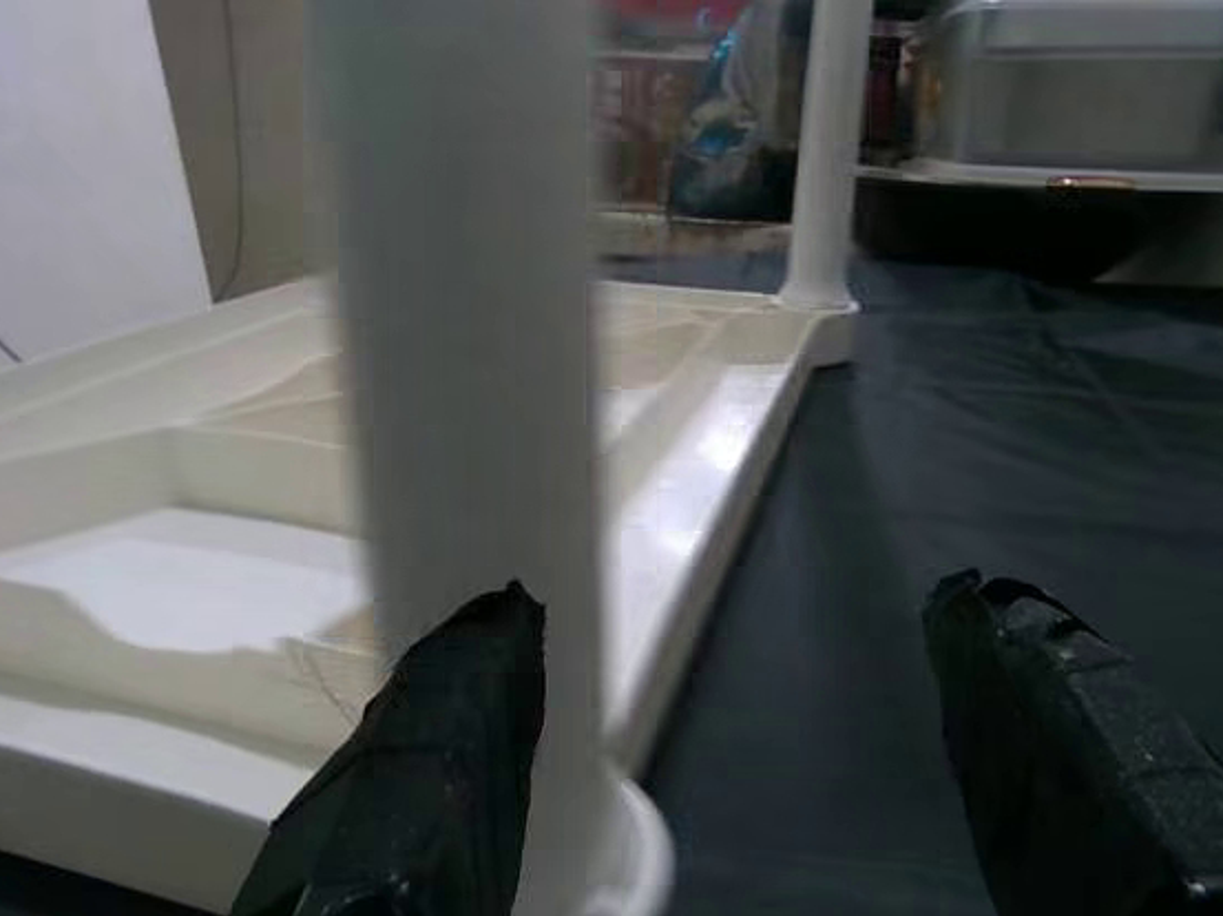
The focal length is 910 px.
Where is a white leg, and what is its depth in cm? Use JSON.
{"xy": [452, 100], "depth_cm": 9.9}
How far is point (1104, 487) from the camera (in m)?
0.419
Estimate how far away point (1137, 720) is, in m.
0.071
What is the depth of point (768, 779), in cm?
23.2
